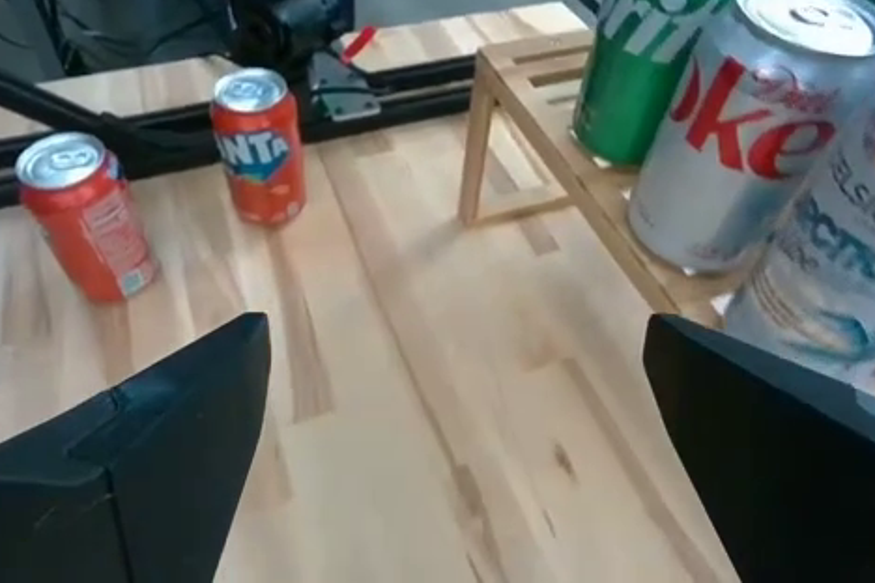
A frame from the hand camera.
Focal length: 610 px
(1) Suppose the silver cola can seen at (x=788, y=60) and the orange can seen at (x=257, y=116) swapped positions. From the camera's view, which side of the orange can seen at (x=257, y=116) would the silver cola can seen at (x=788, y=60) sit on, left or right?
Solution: left
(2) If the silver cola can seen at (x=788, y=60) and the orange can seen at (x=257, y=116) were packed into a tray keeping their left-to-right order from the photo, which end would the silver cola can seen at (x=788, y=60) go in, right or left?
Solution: right
